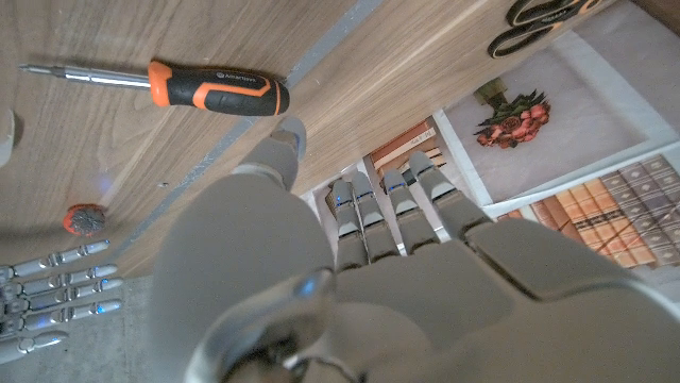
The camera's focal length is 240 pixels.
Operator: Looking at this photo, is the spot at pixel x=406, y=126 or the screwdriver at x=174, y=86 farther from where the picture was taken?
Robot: the spot at pixel x=406, y=126
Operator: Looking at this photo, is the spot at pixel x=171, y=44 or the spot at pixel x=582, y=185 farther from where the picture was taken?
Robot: the spot at pixel x=582, y=185
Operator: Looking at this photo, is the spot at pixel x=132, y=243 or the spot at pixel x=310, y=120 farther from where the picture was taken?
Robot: the spot at pixel x=132, y=243
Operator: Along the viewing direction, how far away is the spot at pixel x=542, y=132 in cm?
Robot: around 33.8 cm
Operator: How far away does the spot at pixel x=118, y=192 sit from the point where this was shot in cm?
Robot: around 34.7 cm
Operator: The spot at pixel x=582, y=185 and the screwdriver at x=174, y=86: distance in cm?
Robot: around 46.9 cm
